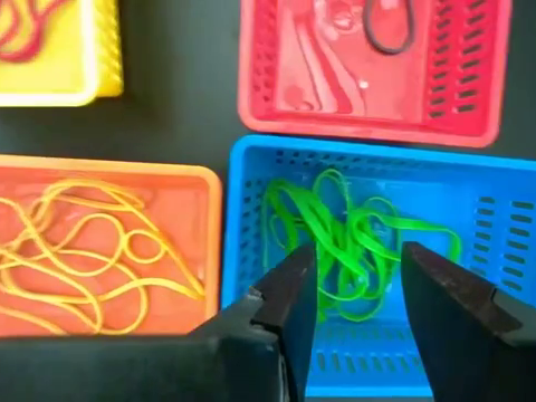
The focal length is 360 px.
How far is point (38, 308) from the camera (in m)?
0.193
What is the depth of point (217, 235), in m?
0.150
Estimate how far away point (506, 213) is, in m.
0.197
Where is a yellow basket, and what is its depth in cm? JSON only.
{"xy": [70, 76], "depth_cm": 18.5}
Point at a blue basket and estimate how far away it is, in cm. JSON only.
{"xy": [495, 197], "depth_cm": 20.4}
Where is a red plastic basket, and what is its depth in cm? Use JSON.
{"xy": [324, 87], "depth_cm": 20.3}
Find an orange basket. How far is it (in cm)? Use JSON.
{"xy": [175, 318], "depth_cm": 20.3}
